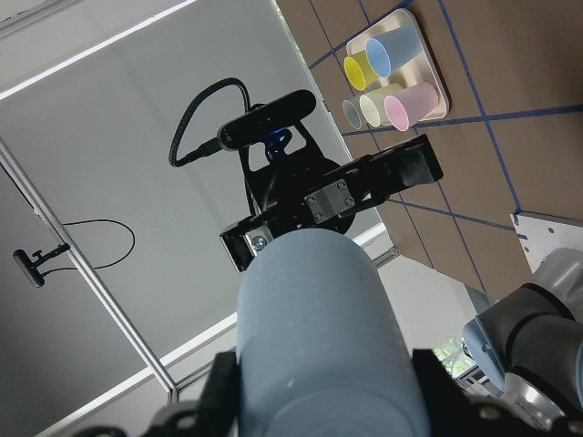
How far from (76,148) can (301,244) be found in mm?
2240

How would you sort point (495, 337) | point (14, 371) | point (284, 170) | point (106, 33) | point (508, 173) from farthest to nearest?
point (14, 371)
point (106, 33)
point (508, 173)
point (495, 337)
point (284, 170)

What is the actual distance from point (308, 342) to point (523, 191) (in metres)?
0.756

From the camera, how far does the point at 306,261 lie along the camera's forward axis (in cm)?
15.9

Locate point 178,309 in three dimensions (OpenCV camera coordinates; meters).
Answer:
(-0.640, 0.512, 2.373)

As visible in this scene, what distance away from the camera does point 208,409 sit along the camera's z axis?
115mm

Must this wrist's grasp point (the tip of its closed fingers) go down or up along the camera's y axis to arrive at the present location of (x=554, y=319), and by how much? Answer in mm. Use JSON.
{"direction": "down", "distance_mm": 82}

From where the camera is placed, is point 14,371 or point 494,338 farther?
point 14,371

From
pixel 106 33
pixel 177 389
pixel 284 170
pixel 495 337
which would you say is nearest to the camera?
pixel 284 170

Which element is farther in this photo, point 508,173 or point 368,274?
point 508,173

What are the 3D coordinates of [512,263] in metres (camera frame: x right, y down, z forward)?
(0.469, 0.096, 0.907)

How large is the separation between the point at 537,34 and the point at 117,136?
6.522 ft

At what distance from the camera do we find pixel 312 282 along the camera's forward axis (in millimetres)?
147

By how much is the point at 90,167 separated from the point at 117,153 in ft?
0.483

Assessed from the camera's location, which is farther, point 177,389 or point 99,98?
point 99,98

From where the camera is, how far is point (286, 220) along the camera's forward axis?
282mm

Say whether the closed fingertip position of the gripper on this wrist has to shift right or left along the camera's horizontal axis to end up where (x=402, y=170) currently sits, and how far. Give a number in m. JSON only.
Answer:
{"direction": "right", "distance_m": 0.059}

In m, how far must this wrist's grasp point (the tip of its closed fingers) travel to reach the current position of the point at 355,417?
0.049

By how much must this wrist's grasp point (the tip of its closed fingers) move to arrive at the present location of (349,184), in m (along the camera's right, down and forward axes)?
(0.027, -0.081, 0.133)

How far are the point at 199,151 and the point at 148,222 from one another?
2.005 m

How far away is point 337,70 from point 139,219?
1.464 m

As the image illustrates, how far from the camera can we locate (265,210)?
0.296m

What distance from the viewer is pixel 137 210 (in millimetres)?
2218

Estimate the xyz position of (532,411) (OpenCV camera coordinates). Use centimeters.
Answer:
(29.4, 23.8, 51.9)

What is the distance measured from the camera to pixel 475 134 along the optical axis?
789 mm

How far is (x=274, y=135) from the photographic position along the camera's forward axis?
34.7cm

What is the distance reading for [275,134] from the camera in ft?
1.140
